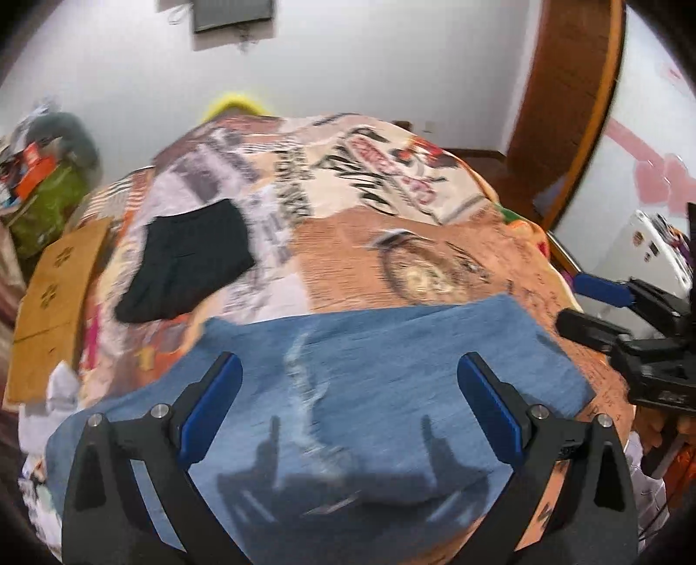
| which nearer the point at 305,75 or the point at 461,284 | the point at 461,284 |
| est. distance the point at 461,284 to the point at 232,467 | 32.6 cm |
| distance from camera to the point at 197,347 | 21.3 cm |
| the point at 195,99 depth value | 97.3 cm |
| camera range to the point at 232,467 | 14.3 cm |
